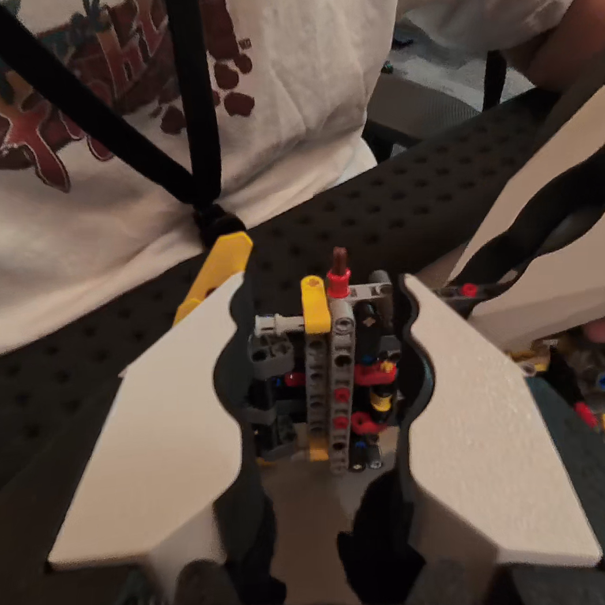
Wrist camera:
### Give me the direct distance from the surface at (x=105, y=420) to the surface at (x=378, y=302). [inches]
They're about 3.7 in apart.

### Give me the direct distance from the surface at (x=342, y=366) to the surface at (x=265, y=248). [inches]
They're about 6.4 in apart.

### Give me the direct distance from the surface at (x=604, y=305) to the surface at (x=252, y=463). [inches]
They're about 4.6 in apart.

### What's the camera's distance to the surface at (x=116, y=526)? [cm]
The depth is 6.6 cm.

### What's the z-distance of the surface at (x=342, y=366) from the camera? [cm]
Estimated at 15.7 cm.

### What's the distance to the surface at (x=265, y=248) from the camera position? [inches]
12.0 in.

